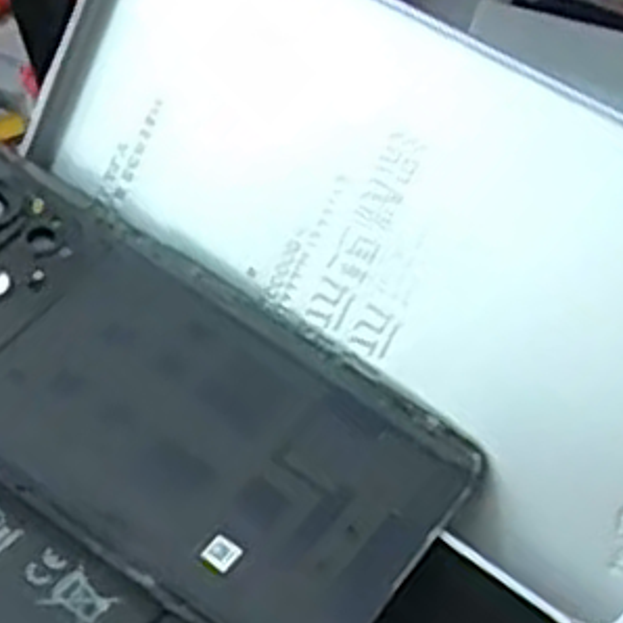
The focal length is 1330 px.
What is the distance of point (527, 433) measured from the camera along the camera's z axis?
11.89 inches

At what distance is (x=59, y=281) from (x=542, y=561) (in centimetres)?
13.0

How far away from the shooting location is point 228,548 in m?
0.282

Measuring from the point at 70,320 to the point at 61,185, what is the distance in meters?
0.053

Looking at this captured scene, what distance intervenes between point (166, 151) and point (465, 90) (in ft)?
0.263

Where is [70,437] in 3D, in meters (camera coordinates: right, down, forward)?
(-0.053, 0.028, 0.291)

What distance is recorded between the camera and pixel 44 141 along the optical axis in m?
0.348

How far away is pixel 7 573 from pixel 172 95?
12.6 cm

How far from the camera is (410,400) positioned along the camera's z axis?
30.7 centimetres

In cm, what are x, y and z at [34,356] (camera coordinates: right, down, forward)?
(-6.4, 1.0, 30.5)

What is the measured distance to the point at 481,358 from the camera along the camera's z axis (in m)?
0.308

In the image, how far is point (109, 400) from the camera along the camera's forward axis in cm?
29.6

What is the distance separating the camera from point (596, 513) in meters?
0.292

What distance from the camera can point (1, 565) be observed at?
0.284 m

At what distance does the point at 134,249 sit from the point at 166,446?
60 mm

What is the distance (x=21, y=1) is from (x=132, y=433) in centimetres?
12.1

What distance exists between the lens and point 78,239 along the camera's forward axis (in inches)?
12.98

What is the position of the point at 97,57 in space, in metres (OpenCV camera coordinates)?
(-0.055, -0.066, 0.343)
